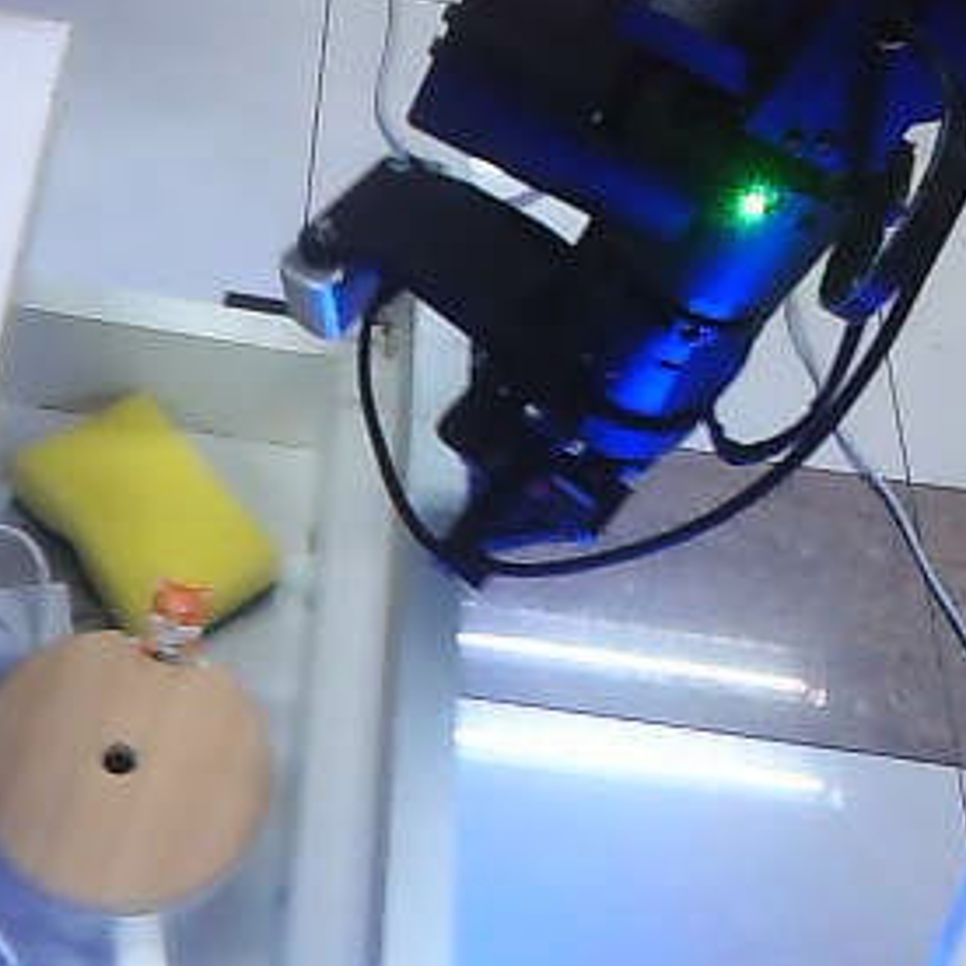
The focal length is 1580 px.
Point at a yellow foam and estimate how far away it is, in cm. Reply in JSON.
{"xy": [124, 488], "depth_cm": 66.5}
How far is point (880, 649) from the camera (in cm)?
144.2
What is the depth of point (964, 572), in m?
1.511
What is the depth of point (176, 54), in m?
1.766
